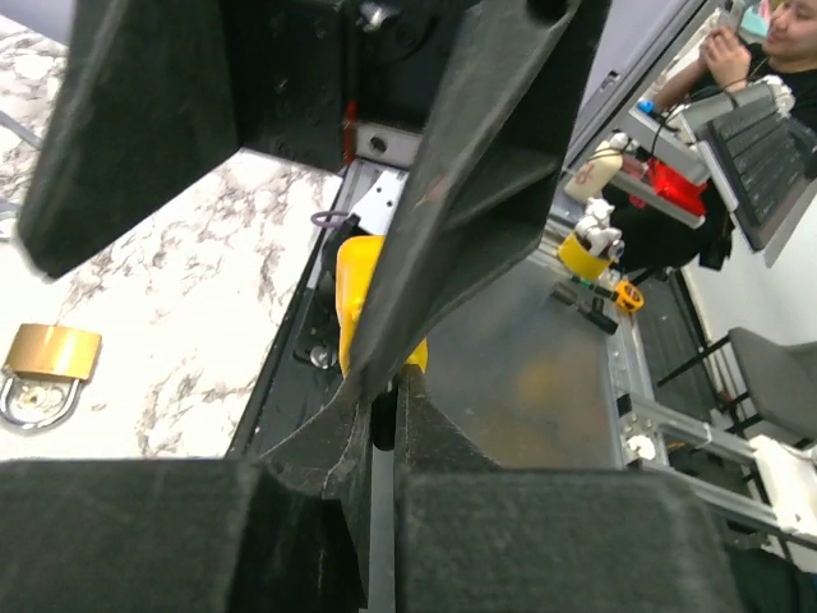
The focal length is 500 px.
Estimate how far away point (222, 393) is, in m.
0.52
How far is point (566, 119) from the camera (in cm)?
12.1
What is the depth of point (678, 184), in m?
1.31
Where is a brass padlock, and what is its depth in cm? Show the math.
Position in the image: (55, 356)
Edge pixels: (30, 429), (60, 327)
Span in pixels = √((60 - 30)² + (429 - 327)²) = 106 px
Real span ≈ 9.5 cm
Distance = focal length × real span / span in pixels = 500 × 9.5 / 106 = 44.8 cm
